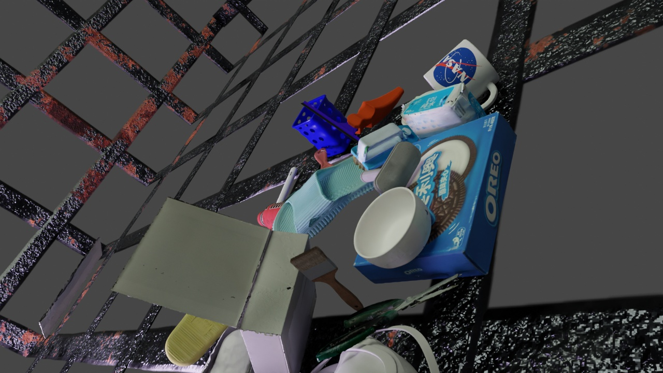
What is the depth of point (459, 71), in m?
0.76
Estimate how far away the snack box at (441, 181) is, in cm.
68.4
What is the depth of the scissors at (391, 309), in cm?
61.4
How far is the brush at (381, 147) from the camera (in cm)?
83.1
